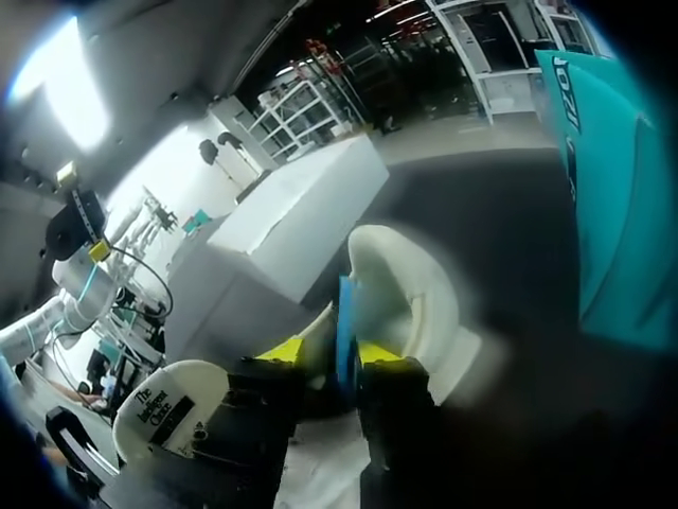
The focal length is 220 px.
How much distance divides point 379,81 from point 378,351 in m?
4.502

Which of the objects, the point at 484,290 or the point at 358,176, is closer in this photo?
the point at 484,290

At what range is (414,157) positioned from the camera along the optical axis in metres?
2.060

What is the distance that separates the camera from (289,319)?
0.958ft

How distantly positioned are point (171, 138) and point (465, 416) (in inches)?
203.66

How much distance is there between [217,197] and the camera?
13.178 ft

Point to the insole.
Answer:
[344,319]

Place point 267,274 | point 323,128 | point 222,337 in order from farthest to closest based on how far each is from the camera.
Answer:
point 323,128 → point 222,337 → point 267,274

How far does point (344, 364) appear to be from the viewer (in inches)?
3.96

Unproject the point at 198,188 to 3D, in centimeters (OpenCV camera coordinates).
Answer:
(-264.2, -133.7, 372.5)

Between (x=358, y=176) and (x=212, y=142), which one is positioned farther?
(x=212, y=142)

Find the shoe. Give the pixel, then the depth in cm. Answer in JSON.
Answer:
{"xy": [413, 298], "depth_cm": 10.8}

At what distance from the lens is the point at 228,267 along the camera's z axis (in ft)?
1.982

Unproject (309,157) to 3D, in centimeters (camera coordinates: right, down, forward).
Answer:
(-5.0, -22.1, 46.8)

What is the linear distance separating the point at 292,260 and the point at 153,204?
152.4cm

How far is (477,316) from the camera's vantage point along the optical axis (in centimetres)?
15.2

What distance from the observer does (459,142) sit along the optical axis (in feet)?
5.819

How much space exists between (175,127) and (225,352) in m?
4.999

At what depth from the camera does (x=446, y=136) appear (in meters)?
2.010
